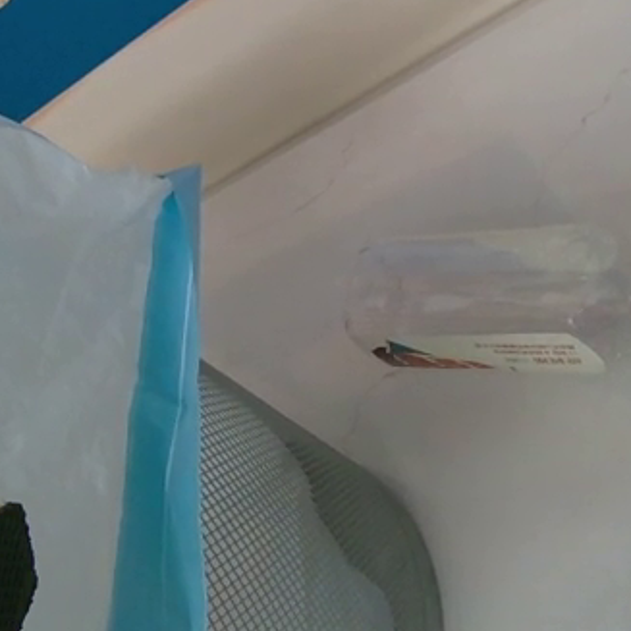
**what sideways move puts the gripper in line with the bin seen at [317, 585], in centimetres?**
left 3.0

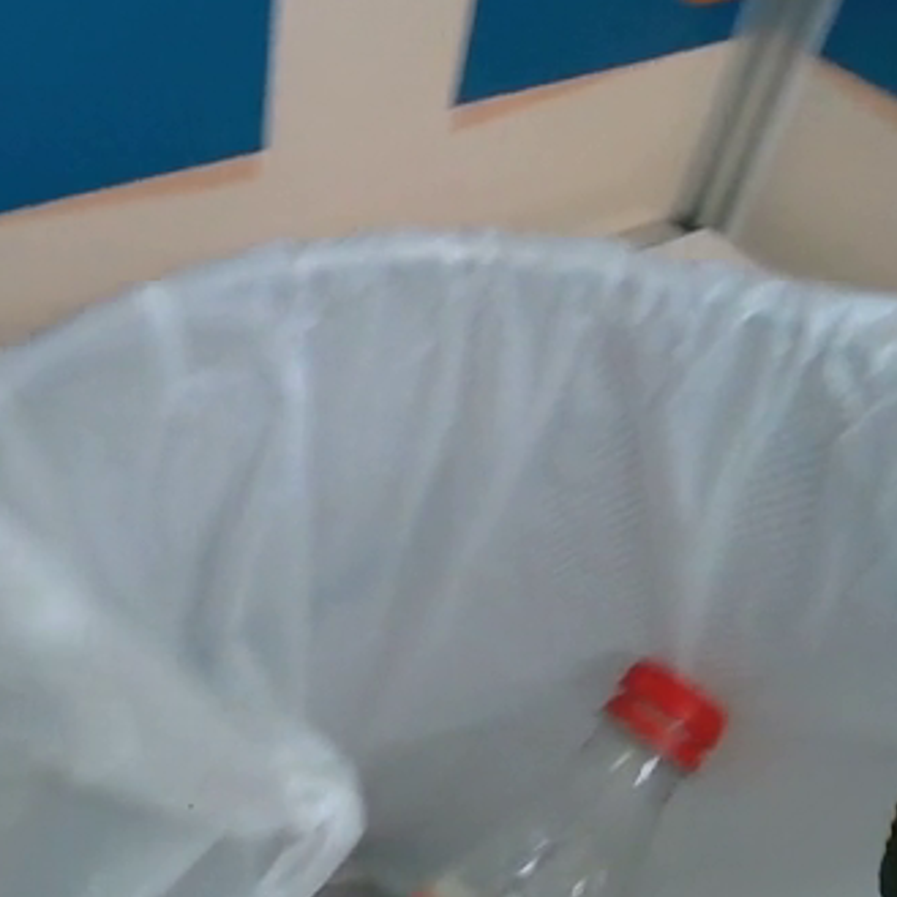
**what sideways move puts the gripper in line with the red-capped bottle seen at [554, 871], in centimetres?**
right 5.5

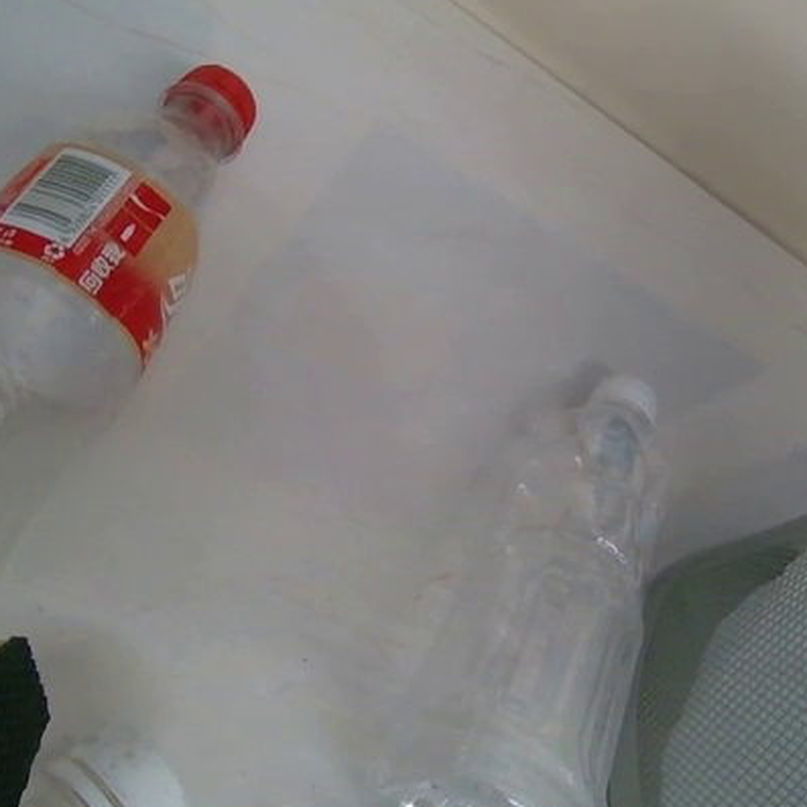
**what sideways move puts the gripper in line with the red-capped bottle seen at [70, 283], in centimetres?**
left 8.8

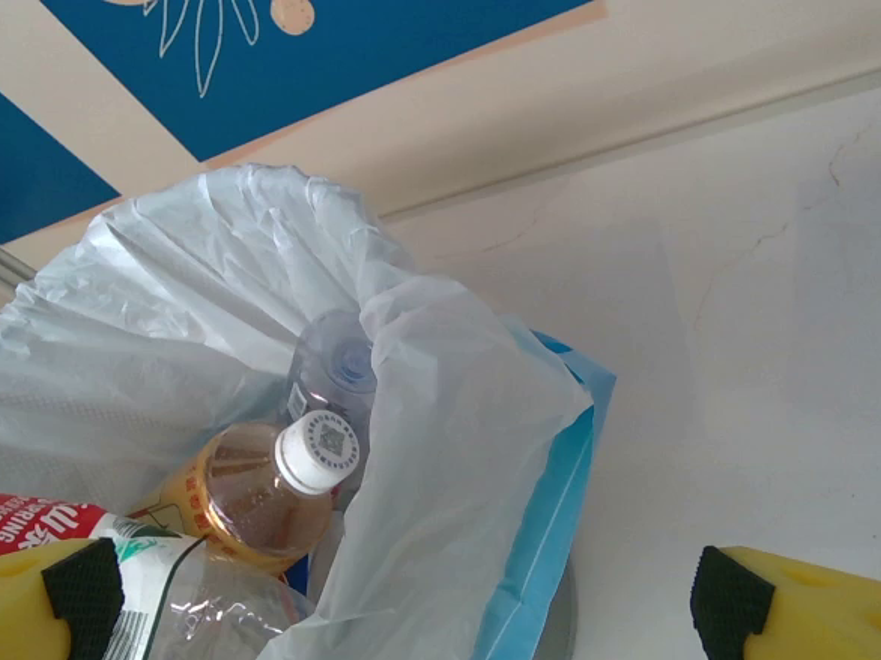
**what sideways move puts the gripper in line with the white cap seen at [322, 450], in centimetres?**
left 3.3

